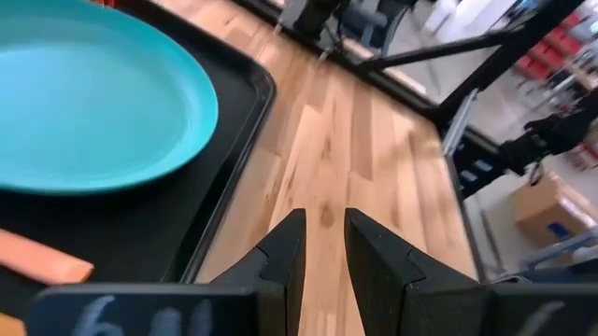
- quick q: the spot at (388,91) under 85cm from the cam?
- yes
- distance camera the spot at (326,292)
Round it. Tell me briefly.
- About 30cm from the camera.
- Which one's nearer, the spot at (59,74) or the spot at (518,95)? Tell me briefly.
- Pretty sure it's the spot at (59,74).
